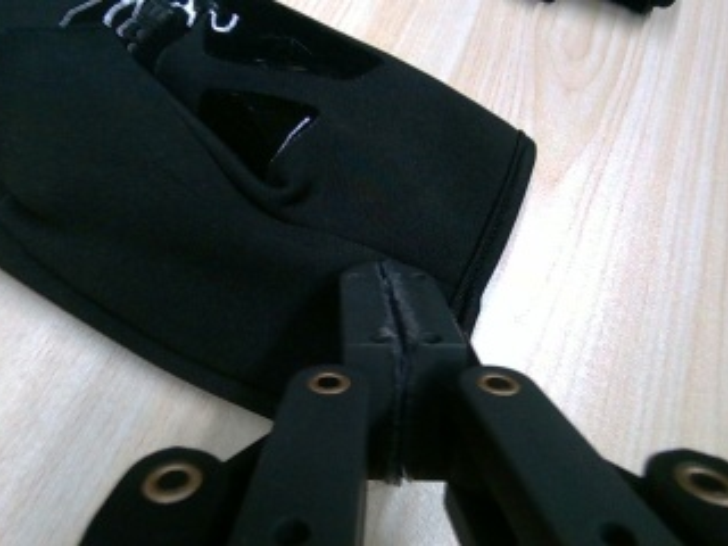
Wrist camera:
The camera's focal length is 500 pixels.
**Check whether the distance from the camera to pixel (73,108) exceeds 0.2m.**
no

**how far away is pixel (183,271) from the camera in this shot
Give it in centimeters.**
roughly 9.5cm

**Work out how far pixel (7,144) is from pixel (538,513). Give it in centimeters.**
roughly 11.1cm

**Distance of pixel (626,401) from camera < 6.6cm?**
no

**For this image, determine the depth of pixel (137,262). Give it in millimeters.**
roughly 94mm

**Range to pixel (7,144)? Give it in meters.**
roughly 0.095m

